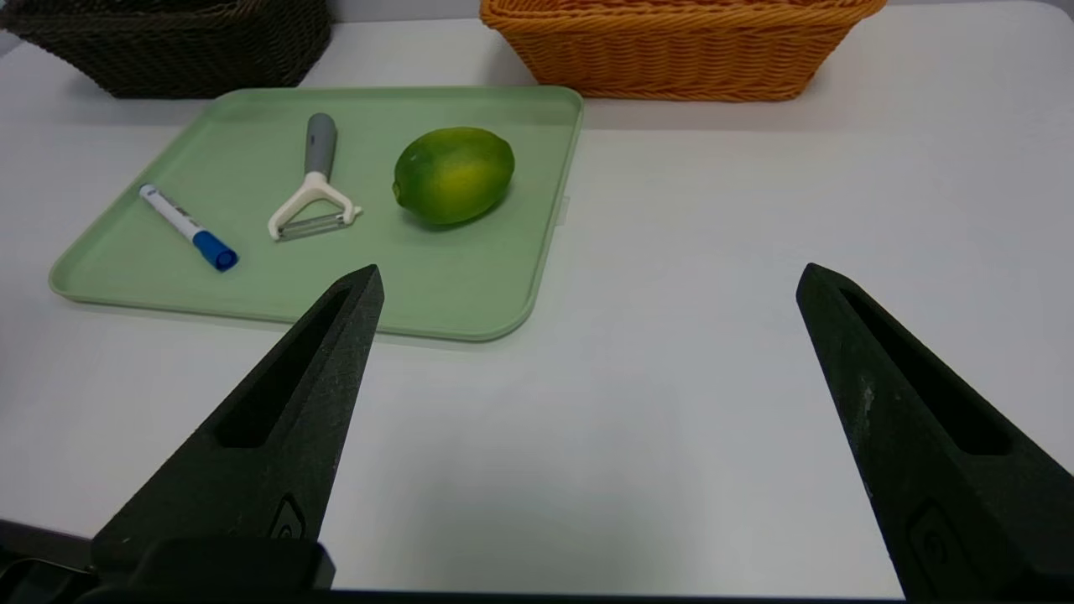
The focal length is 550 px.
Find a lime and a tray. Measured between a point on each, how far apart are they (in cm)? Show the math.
Lime: at (456, 164), depth: about 35.4 cm
Tray: at (460, 271), depth: about 37.1 cm
Gap in the image plane: about 6.8 cm
Depth gap = 37.1 - 35.4 = 1.7 cm
Distance = sqrt(gap in the image plane^2 + depth gap^2) = sqrt(6.8^2 + 1.7^2) = 7.0 cm
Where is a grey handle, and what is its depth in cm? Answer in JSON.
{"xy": [322, 127], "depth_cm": 46.5}
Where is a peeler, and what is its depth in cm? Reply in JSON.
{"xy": [315, 190], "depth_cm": 42.8}
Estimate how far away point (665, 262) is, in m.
0.36
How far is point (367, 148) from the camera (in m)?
0.47
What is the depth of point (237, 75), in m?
0.54
